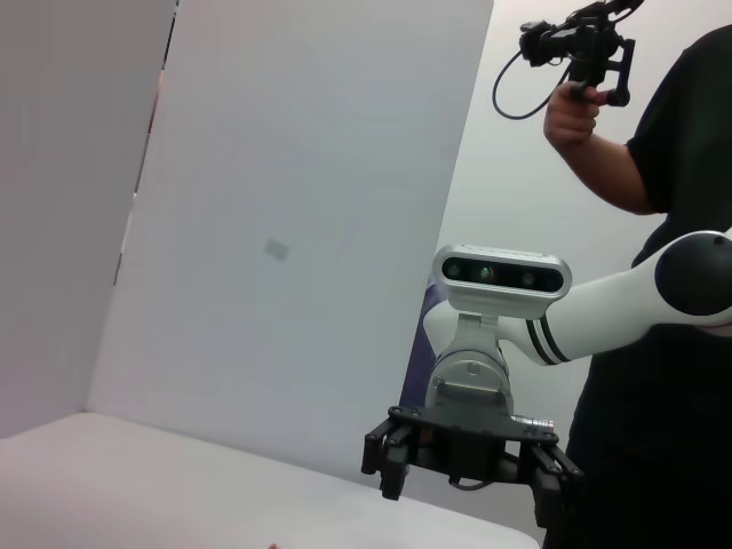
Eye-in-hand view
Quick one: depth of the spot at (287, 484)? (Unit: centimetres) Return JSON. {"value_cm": 83.3}
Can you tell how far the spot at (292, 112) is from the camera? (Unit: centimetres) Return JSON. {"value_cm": 92.7}
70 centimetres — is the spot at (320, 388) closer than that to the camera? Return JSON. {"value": false}
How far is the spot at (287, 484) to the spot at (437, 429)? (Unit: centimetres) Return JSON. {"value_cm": 50.2}
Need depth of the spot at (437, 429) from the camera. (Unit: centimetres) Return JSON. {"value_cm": 37.6}
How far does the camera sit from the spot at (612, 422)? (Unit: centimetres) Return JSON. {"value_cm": 83.0}
